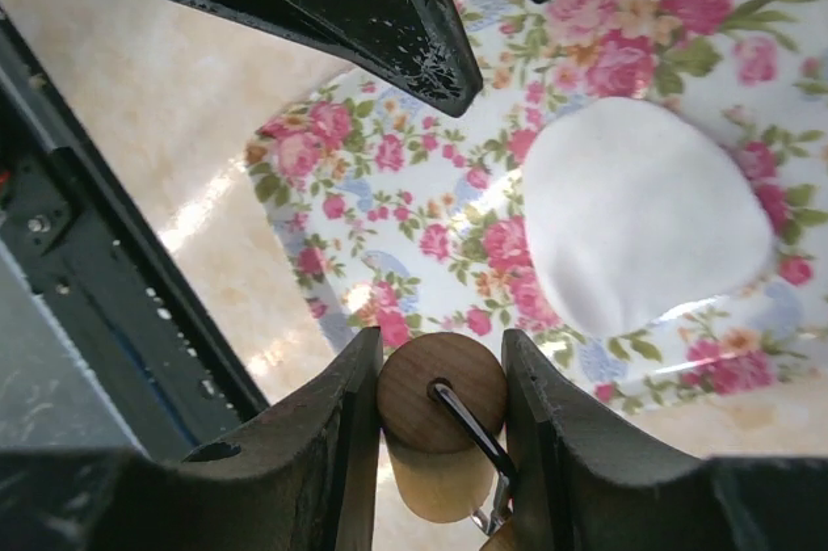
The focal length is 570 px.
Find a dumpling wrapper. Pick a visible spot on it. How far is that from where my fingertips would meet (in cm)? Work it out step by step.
Where the fingertips would meet: at (446, 338), depth ≈ 14.9 cm
Dumpling wrapper: at (644, 219), depth ≈ 26.0 cm
Ahead = object depth - fingertip depth = 26.0 - 14.9 = 11.1 cm
Right of the fingertips ≈ 8.8 cm
Down from the fingertips ≈ -3.9 cm
Straight-line distance = √(ahead² + right² + down²) = √(11.1² + 8.8² + (-3.9)²) = 14.7 cm
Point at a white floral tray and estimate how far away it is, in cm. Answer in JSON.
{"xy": [706, 26], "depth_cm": 23.5}
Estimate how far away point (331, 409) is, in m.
0.089
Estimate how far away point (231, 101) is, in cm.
34.1
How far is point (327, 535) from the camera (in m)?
0.077
